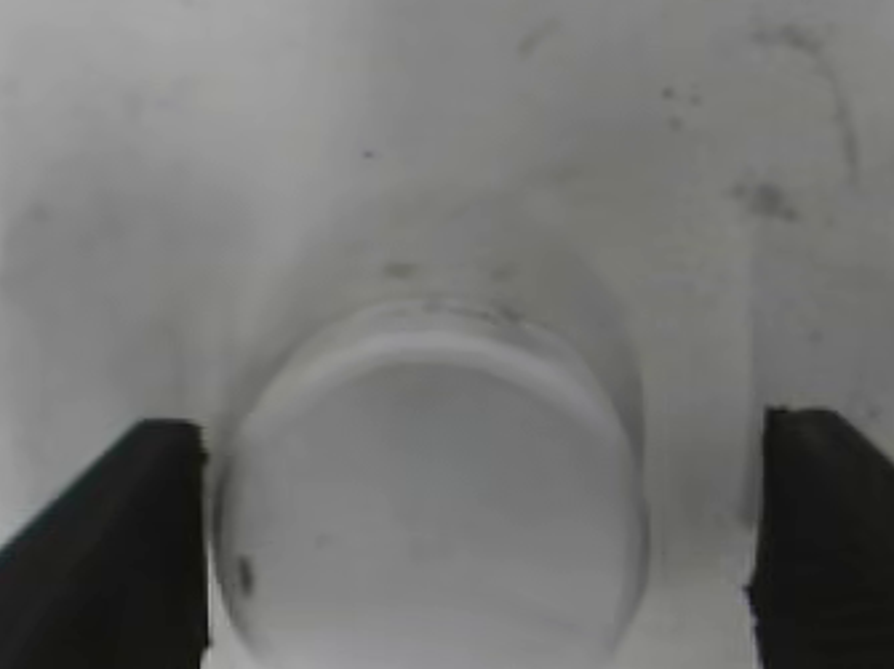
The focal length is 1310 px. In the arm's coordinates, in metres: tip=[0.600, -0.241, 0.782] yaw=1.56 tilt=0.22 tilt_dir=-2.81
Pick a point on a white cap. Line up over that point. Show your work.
White cap: pixel (430, 515)
Spot straight below the gripper: (484, 511)
Gap right in the image ≈ -0.005 m
Gap up in the image ≈ 0.003 m
Image right, in the arm's axes = (cos(yaw), sin(yaw)) = (cos(1.56), sin(1.56)) = (0.011, 1.000)
Image up, in the arm's axes = (-sin(yaw), cos(yaw)) = (-1.000, 0.011)
Move = gap right × image right + gap up × image up = -0.005 × (0.011, 1.000) + 0.003 × (-1.000, 0.011) = (-0.003, -0.005) m
Goal = tip + move = (0.600, -0.241) + (-0.003, -0.005) = (0.597, -0.246) m
Length of the move = √((-0.003)² + (-0.005)²) = 0.006 m
Already lined up (within 0.02 m)? 0.006 < 0.02, so yes
